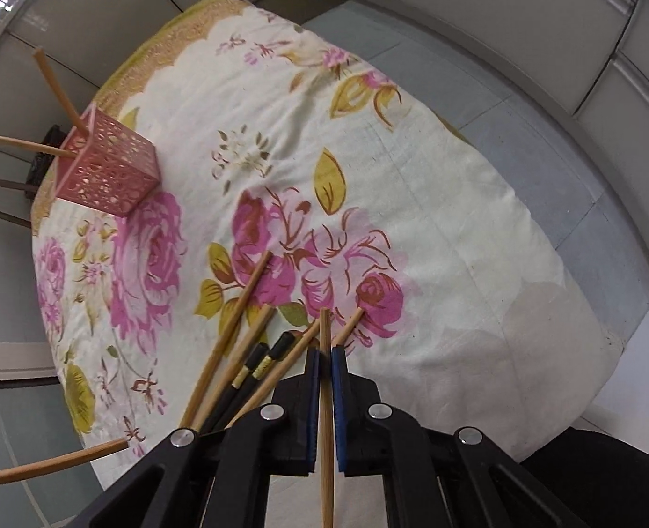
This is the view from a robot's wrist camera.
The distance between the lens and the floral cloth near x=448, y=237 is 6.8 inches.
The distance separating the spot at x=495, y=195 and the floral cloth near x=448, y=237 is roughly 1.9 inches.
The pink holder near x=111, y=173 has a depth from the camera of 8.3 inches.
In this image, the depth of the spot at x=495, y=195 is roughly 6.6 inches.
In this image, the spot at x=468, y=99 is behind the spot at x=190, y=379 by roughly 11.5 inches.
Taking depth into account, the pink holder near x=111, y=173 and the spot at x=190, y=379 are 8.1 inches apart.
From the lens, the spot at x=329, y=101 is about 8.5 inches away.
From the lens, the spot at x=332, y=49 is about 9.0 inches away.
